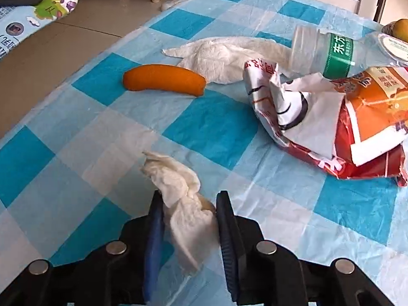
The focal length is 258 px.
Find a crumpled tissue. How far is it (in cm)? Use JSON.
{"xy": [187, 212], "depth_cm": 10.7}
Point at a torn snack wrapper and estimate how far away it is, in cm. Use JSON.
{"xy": [350, 120], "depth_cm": 11.7}
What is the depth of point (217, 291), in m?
0.106
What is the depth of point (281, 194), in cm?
13.7
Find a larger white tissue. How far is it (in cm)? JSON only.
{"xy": [225, 57], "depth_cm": 20.0}
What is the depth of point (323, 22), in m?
0.260
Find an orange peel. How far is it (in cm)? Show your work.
Location: (164, 79)
Endpoints: (163, 91), (166, 65)
Size in pixels = sqrt((166 - 163)**2 + (91 - 65)**2) = 26 px
Real size ~ 2.0 cm
Distance from the camera = focal length * real size / size in pixels = 258 * 2.0 / 26 = 19.8 cm
